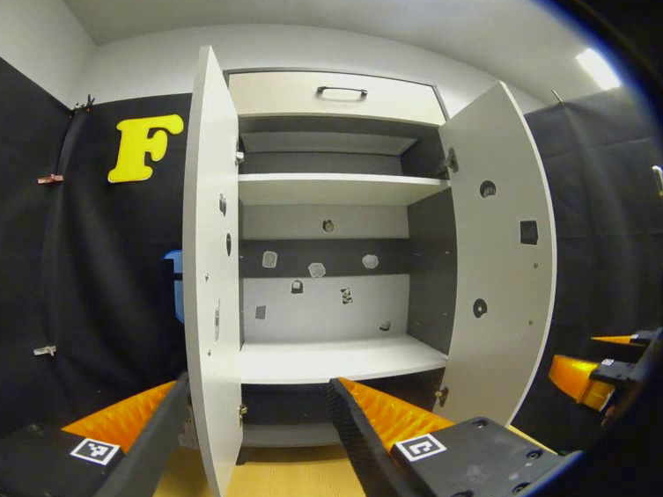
Tell me how far into the scene the spot at (486, 192) sits, measured from the camera. Roughly is fine. Say it as you would aloud.

forty-seven centimetres

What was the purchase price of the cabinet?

The photo cannot show that.

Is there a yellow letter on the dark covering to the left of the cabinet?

Yes, a yellow letter F is displayed there.

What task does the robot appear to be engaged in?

Possibly opening or closing a cabinet.

If you measured from the camera, would the spot at (395, 392) or the spot at (367, 354) be closer?

the spot at (367, 354)

